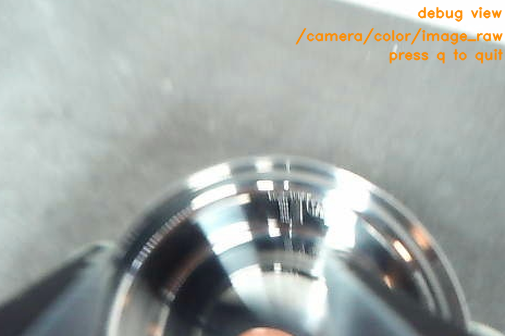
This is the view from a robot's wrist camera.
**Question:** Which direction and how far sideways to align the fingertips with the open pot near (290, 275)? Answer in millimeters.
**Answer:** It's 59 mm to the right.

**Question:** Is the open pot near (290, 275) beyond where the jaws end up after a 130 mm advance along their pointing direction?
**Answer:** yes

